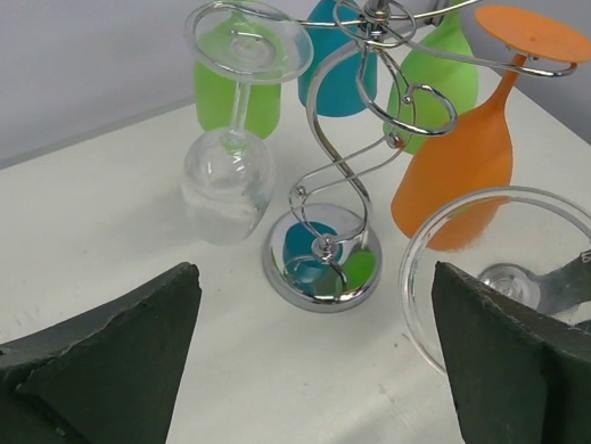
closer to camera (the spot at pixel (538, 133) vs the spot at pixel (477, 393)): the spot at pixel (477, 393)
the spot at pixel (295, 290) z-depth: 51.3 cm
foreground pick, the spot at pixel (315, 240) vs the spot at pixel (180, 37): the spot at pixel (315, 240)
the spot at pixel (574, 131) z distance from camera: 76.7 cm
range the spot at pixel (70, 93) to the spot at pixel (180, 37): 17.0 cm
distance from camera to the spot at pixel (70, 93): 61.3 cm
